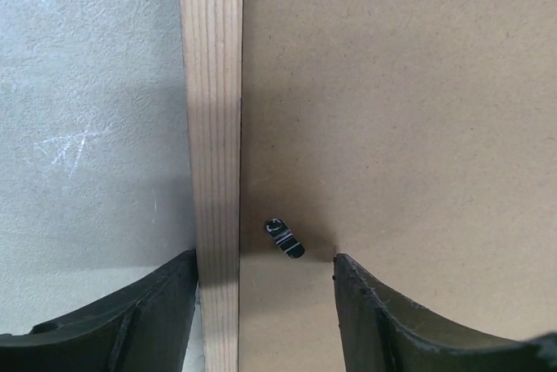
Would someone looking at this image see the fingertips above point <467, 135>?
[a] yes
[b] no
[b]
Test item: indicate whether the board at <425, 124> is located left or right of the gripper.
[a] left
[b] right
[b]
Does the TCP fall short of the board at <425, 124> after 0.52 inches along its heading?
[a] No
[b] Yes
[b]
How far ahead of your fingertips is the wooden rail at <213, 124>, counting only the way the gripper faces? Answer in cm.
1.0 centimetres
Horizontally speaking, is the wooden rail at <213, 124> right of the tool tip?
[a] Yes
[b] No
[b]
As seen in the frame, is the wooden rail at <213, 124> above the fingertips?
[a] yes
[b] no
[a]
